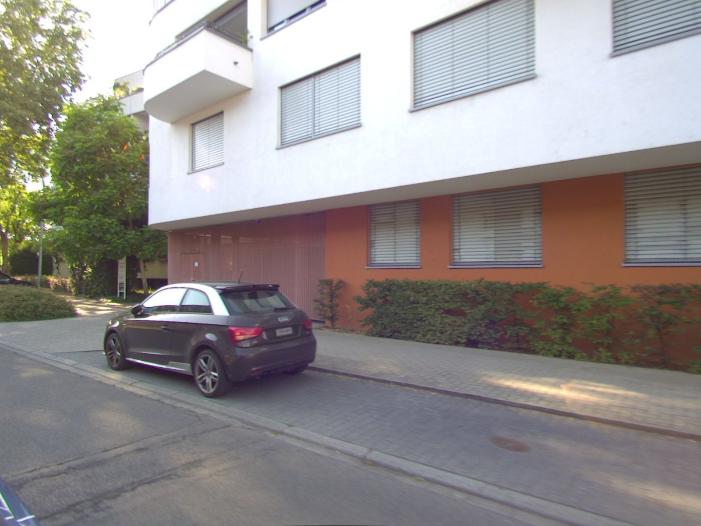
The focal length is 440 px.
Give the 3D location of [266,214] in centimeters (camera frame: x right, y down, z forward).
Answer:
(-244, -136, 1255)

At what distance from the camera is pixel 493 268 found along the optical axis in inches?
354

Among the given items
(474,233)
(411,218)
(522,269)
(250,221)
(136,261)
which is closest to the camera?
(522,269)

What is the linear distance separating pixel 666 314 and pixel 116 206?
20.5 metres

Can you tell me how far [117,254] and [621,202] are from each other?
1766cm

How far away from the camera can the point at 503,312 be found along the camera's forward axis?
875 centimetres

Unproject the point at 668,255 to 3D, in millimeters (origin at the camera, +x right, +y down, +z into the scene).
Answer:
(5194, -120, 7297)

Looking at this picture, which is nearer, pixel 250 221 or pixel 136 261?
pixel 250 221

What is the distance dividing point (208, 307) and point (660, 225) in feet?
23.8

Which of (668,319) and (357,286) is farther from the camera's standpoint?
(357,286)

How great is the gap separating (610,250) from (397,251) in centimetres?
447

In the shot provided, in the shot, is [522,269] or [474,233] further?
[474,233]

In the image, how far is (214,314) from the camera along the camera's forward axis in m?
5.58

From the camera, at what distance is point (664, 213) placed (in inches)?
290

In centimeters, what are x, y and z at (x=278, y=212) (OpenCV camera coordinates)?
(-204, -138, 1232)

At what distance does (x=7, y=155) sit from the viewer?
24432mm

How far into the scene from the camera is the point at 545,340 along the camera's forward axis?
8134 millimetres

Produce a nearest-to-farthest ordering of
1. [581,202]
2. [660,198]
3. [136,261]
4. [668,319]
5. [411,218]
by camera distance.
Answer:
[668,319] < [660,198] < [581,202] < [411,218] < [136,261]

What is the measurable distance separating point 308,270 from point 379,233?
2571mm

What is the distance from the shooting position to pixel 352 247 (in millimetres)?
11307

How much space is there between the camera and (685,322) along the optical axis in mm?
6795

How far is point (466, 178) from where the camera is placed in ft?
26.5

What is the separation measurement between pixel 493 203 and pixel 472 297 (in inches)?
81.6
